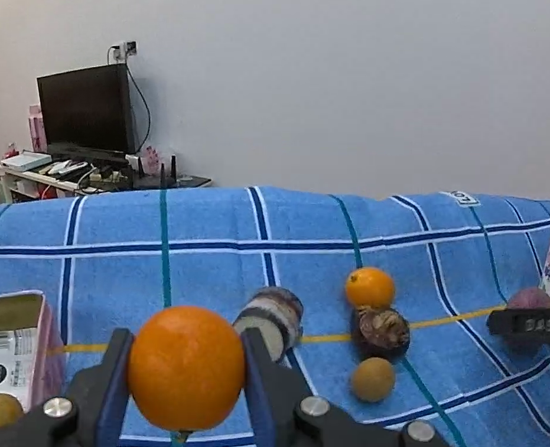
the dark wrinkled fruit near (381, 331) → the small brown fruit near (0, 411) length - 0.23 m
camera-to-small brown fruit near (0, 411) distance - 0.13 m
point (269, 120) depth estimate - 1.38 m
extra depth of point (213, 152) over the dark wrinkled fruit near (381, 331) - 1.31 m
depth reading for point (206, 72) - 1.41 m
